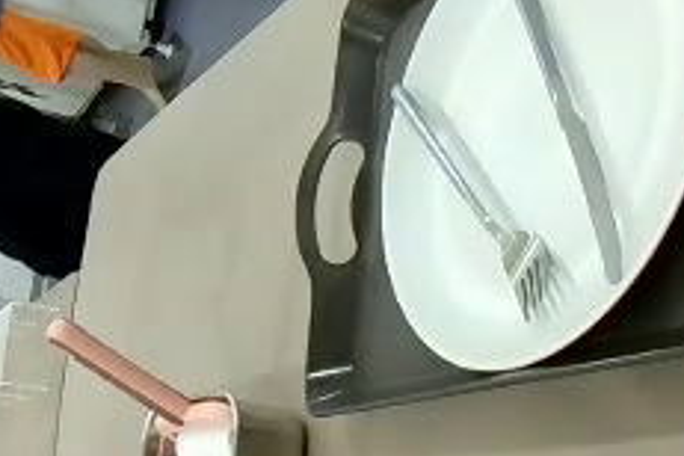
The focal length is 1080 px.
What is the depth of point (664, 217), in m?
0.421
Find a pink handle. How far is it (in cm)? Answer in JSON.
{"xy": [99, 356], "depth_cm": 68.4}
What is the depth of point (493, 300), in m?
0.522
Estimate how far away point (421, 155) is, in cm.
60.0
